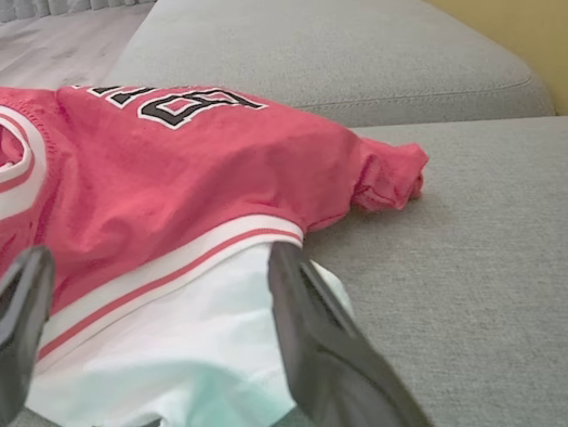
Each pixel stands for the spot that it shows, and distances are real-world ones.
> Measure how far pixel (x=476, y=104) and pixel (x=167, y=59) are from each other.
39 cm
> Is pixel (x=106, y=154) nearer to the camera than pixel (x=262, y=235), or the other way round?
Pixel (x=262, y=235)
> Please report the distance between the lens and pixel (x=167, y=59).
74 cm
